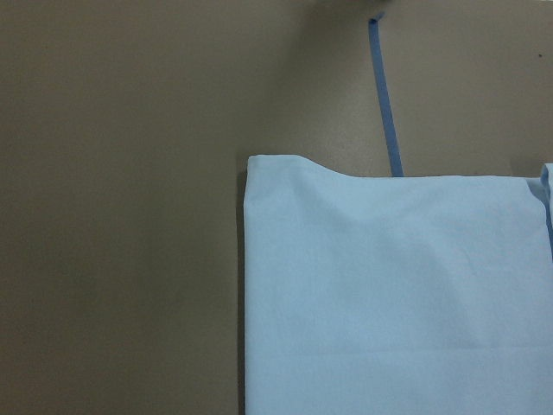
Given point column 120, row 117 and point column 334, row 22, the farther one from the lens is point column 334, row 22.
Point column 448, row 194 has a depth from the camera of three hundred thirty-eight millimetres.
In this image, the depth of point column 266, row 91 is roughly three hundred thirty-nine millimetres.
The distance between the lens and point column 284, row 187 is three hundred seven millimetres.
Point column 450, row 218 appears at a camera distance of three hundred thirty millimetres.
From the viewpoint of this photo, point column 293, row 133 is three hundred thirty millimetres away.
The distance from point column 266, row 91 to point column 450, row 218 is one hundred eighty-five millimetres.
